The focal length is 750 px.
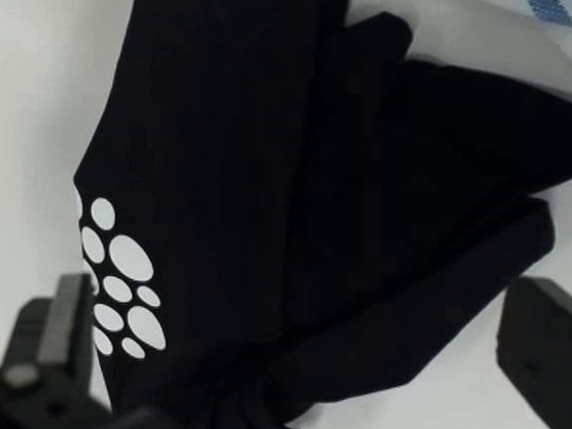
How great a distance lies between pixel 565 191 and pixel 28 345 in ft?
1.16

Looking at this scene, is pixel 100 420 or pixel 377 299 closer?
pixel 100 420

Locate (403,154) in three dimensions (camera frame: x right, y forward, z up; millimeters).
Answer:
(56, 388, 30)

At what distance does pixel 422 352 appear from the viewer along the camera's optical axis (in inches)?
16.70

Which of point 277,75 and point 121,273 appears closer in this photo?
point 277,75

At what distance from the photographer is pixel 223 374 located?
0.43 m

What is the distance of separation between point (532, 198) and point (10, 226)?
0.29m

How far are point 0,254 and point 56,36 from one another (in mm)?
142

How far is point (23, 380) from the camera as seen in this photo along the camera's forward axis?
0.357 feet

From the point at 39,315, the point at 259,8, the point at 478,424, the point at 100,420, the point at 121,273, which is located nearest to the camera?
the point at 100,420

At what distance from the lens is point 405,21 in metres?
0.37

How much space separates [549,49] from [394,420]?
0.24 m

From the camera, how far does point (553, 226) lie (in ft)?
1.31

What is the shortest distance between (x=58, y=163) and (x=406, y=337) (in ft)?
0.70

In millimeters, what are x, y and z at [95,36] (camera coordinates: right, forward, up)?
(-99, 381, 94)

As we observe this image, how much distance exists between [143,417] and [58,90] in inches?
12.85

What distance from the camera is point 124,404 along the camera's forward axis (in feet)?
1.48

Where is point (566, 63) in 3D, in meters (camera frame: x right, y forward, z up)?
(0.130, 0.387, 0.072)

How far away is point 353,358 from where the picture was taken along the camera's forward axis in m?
0.42

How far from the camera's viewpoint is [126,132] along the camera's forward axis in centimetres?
37.9

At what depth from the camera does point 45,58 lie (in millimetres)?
385

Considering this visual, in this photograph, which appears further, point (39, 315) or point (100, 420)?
point (39, 315)

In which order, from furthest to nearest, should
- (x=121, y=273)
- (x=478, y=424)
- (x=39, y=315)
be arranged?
(x=478, y=424) → (x=121, y=273) → (x=39, y=315)
